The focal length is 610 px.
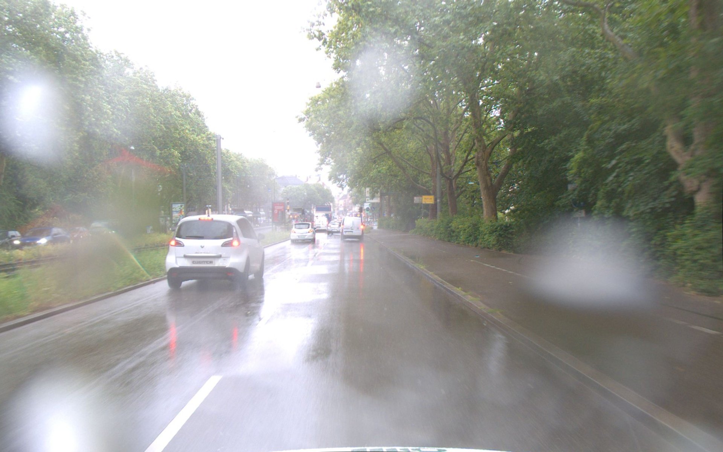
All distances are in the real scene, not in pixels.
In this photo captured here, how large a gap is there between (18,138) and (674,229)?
35.5m

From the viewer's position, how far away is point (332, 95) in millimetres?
41169

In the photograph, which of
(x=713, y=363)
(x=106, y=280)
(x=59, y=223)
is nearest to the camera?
(x=713, y=363)

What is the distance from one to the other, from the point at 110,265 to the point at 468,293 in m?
8.22

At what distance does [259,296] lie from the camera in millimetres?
13115

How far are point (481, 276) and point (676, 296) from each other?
5.95 metres

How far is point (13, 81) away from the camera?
112ft

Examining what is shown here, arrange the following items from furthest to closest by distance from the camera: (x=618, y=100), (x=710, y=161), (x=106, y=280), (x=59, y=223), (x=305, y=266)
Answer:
(x=59, y=223) → (x=305, y=266) → (x=618, y=100) → (x=106, y=280) → (x=710, y=161)

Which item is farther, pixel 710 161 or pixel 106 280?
pixel 106 280

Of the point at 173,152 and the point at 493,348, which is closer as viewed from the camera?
the point at 493,348

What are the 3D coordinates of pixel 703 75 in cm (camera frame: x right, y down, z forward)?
(612, -256, 1108)

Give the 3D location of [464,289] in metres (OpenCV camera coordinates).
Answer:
(2.15, 1.40, 13.41)

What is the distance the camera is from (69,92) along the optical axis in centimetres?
3771

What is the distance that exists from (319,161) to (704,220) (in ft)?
124

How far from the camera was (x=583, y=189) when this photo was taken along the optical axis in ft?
67.3

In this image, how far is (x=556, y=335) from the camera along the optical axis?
782cm

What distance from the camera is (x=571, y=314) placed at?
30.8ft

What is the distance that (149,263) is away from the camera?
1582 cm

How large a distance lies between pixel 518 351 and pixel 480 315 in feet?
10.3

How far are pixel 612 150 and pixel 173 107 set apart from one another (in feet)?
226

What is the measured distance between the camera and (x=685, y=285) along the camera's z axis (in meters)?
11.6

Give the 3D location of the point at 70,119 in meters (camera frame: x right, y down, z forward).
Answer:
(-19.12, -6.29, 39.11)
